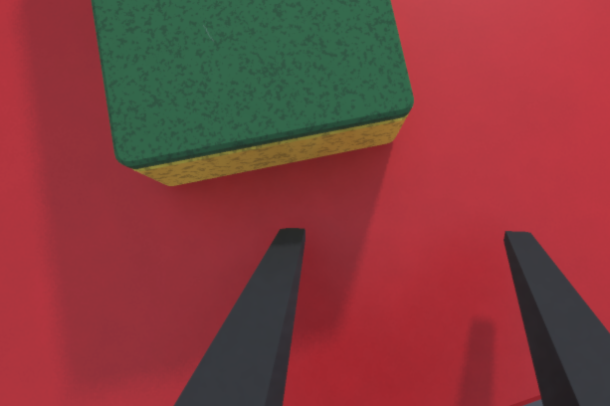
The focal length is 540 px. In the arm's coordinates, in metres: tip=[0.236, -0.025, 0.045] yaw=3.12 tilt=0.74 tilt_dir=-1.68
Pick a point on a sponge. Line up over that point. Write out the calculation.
Sponge: at (244, 49)
Where the gripper would land if lowered vertically: (398, 236)
Error right in the picture ≈ -0.044 m
Error up in the picture ≈ 0.043 m
Picture right, in the arm's axes = (cos(yaw), sin(yaw)) = (cos(3.12), sin(3.12)) = (-1.000, 0.022)
Picture up, in the arm's axes = (-sin(yaw), cos(yaw)) = (-0.022, -1.000)
Move = error right × picture right + error up × picture up = -0.044 × (-1.000, 0.022) + 0.043 × (-0.022, -1.000) = (0.043, -0.044) m
New position = tip + move = (0.236, -0.025) + (0.043, -0.044) = (0.279, -0.069) m
Distance to move = √(0.043² + (-0.044)²) = 0.062 m
Already lined up (within 0.02 m)? 0.062 ≥ 0.02, so no
